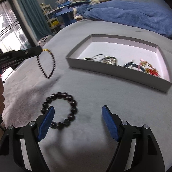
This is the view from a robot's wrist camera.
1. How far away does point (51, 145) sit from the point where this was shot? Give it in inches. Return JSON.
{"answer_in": 4.5}
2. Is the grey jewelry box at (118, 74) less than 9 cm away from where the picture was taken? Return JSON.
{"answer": false}
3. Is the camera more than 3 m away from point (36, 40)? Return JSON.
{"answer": false}
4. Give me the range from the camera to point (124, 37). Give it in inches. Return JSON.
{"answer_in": 9.7}
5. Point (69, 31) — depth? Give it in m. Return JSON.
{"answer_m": 0.534}
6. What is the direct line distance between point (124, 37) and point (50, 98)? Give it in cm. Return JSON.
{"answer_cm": 32.8}
